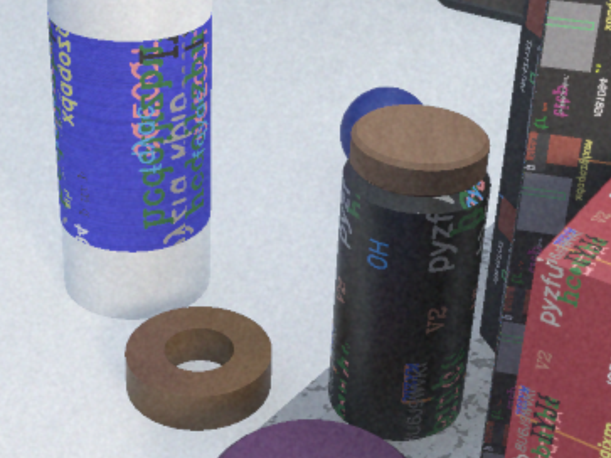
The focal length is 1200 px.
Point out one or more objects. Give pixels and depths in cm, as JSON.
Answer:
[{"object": "jar", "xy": [408, 270], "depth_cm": 48.0}]

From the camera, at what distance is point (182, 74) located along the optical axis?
0.544m

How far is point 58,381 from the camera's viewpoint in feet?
1.836

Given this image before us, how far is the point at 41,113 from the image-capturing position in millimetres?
791

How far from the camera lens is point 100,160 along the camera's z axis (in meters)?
0.557

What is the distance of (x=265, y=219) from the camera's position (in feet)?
2.260

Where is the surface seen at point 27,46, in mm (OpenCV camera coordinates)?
(-206, -135, 884)

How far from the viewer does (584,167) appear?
373 mm

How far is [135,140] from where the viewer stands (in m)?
0.550

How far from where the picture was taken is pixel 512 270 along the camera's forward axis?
397 mm
